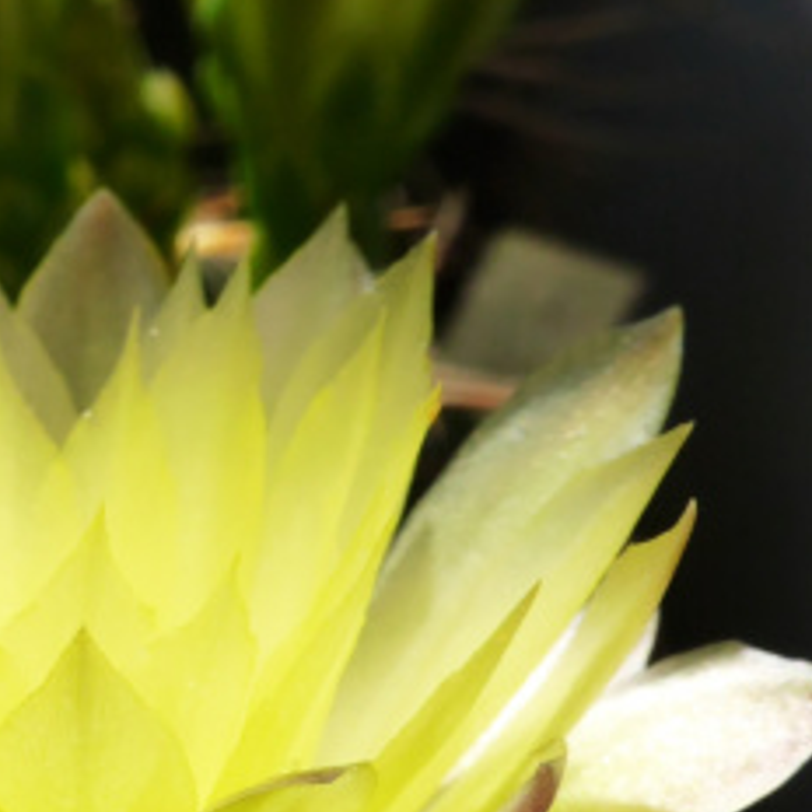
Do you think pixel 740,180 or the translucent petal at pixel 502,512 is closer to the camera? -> the translucent petal at pixel 502,512
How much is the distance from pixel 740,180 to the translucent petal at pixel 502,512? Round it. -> 13 cm
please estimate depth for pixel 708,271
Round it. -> 27 cm
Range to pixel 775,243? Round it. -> 26 cm
